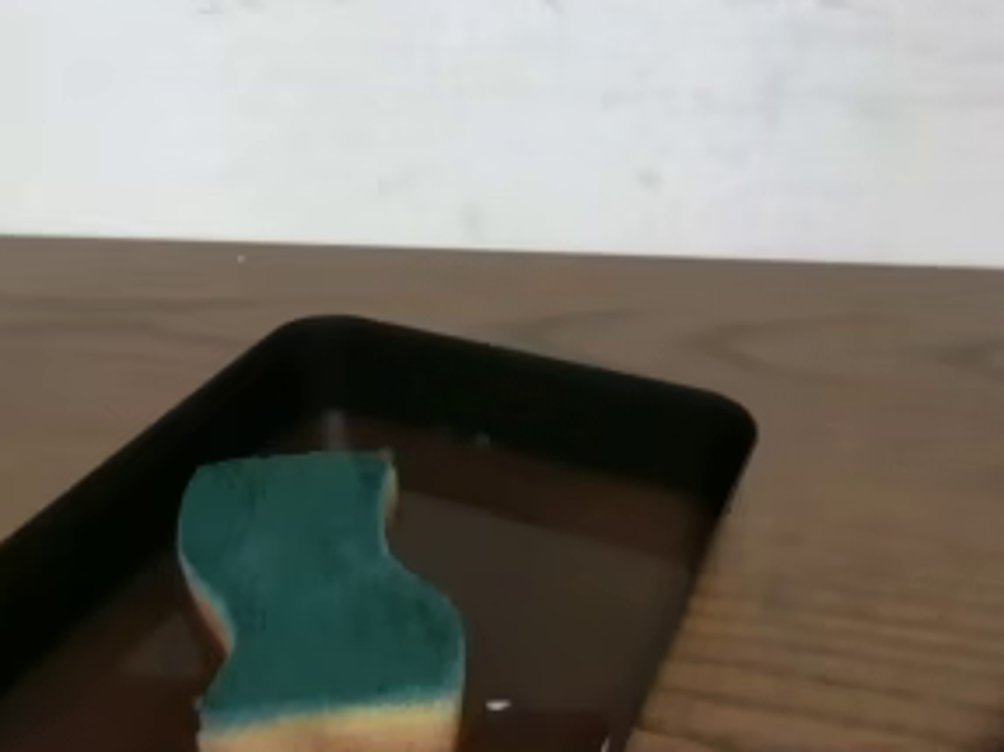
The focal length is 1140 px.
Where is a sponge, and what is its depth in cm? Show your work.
Position in the image: (323, 624)
Opposite edges: (207, 623), (448, 603)
Span in the image = √((448 - 207)² + (623 - 603)²) = 242 px
Physical span ≈ 6.9 cm
Distance = focal length × physical span / span in the image = 1140 × 6.9 / 242 = 32.5 cm
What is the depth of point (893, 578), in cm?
37.2
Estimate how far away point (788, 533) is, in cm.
39.2
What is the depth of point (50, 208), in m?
0.633
